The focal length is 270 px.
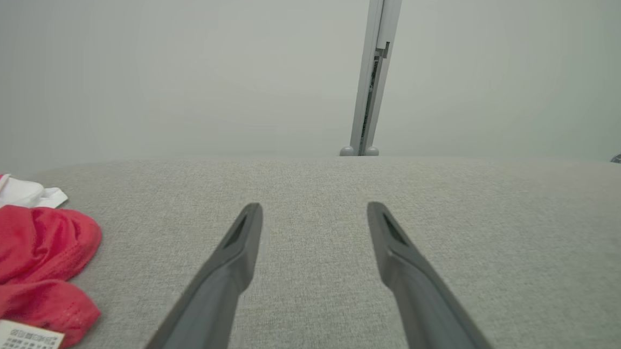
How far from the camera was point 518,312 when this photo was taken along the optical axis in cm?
17.3

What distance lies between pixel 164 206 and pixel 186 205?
0.022 metres

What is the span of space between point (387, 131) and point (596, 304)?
0.589 meters

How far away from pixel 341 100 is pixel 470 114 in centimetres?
37.5

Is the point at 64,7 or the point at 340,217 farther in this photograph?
the point at 64,7

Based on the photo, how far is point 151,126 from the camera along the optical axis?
65.3 centimetres

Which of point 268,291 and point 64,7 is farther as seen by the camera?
point 64,7

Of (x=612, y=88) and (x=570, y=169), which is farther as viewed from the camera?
(x=612, y=88)

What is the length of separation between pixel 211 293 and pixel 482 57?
80.0cm

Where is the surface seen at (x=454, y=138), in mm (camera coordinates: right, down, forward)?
(420, -106, 759)

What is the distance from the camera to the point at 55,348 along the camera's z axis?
0.134 m

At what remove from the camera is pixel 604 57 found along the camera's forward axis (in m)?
0.669

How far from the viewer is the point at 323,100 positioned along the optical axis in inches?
26.10

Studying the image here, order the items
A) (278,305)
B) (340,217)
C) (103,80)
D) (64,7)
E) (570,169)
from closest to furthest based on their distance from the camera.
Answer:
(278,305) → (340,217) → (570,169) → (64,7) → (103,80)

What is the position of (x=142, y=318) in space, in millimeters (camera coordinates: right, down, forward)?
(-104, 89, 166)

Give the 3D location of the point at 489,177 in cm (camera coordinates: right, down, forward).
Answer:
(23.9, 0.4, 34.6)

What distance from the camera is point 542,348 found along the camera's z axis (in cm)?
15.3

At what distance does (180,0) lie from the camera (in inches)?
20.50

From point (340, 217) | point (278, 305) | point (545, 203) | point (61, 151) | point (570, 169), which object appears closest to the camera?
point (278, 305)

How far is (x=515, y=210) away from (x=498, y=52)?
56.2cm

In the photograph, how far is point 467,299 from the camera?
0.593ft

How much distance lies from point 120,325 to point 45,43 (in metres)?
0.673

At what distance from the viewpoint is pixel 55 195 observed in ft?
0.939
